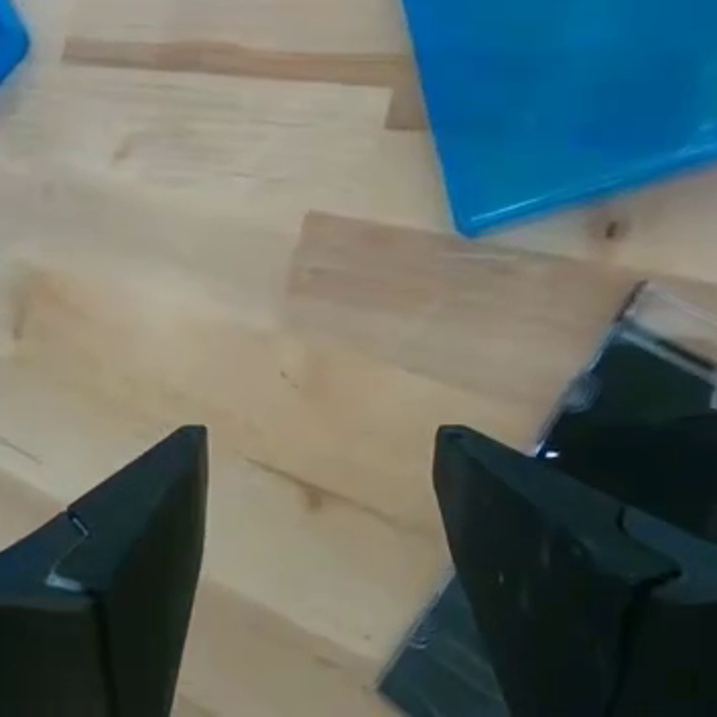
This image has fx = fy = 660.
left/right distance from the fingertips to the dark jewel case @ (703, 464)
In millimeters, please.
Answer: 101 millimeters to the right
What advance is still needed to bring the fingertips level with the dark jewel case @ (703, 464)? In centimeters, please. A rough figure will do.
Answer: 5 centimeters
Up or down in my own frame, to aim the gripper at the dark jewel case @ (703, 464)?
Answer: down
